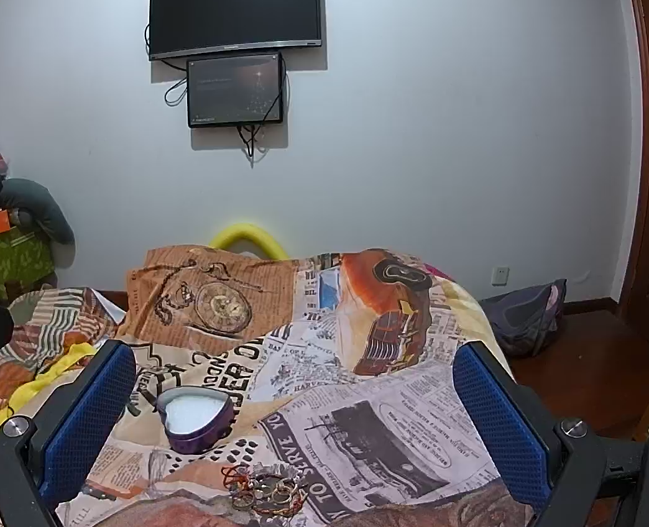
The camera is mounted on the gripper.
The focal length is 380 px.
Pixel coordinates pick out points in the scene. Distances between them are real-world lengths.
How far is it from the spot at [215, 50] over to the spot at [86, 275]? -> Roughly 127.0 centimetres
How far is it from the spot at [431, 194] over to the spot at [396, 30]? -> Roughly 71.9 centimetres
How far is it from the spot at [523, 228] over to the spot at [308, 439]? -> Roughly 164.7 centimetres
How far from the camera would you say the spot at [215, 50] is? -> Roughly 131.2 centimetres
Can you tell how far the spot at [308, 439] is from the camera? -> Roughly 39.6 centimetres
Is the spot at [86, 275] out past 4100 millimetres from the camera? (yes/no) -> No
